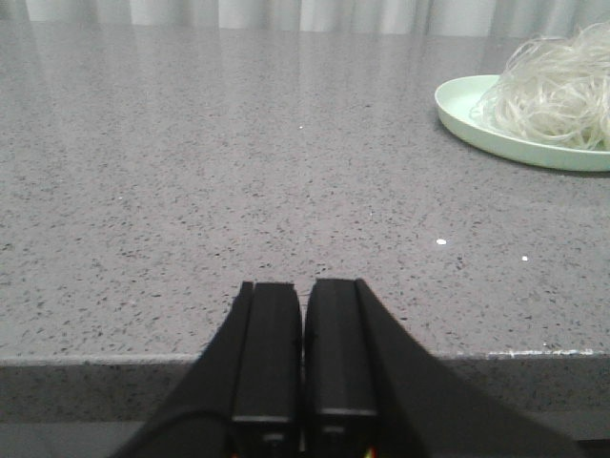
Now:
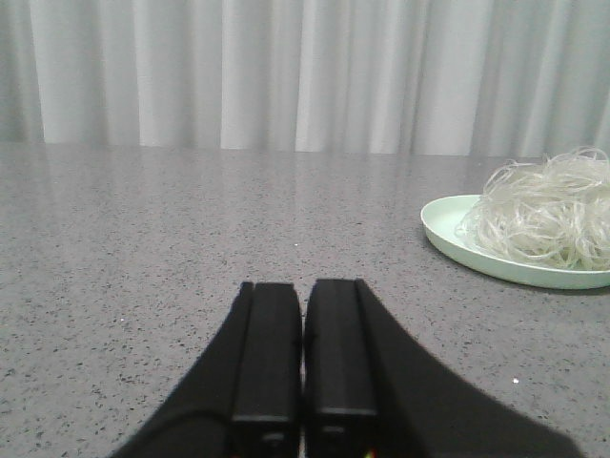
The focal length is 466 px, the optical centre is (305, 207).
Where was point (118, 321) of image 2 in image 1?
[117, 199]
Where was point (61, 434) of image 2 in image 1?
[64, 304]
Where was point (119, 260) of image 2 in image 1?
[115, 141]
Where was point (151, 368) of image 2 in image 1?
[152, 244]
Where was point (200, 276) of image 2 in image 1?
[200, 157]
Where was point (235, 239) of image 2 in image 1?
[237, 122]
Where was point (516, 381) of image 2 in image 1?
[525, 258]
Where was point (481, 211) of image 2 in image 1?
[501, 90]
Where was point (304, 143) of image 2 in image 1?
[310, 23]
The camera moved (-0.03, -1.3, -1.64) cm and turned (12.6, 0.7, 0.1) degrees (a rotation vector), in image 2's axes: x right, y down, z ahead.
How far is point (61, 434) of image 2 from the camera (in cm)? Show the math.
In image 1: (64, 304)
Lens distortion: small
Corrected for the turn = (64, 304) rotated by (-12.6, -0.7, -0.1) degrees = (39, 420)
Parallax in x = 39 - 61 = -22 px
Pixels from centre = 39 - 305 = -266 px
Depth = (focal length · move right - pixels from centre · move ahead) / parallax = (466 · (-0.03) - (-266) · (-1.64)) / (-22) = (-13.98 - 436.24) / (-22) = -450.22 / (-22) = 20.5 cm
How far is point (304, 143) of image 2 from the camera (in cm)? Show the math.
In image 1: (310, 23)
Lens distortion: small
Corrected for the turn = (310, 23) rotated by (-12.6, -0.7, -0.1) degrees = (304, 134)
Parallax in y = 134 - 143 = -9 px, too small to triangulate
Depth ≈ 79.4 cm
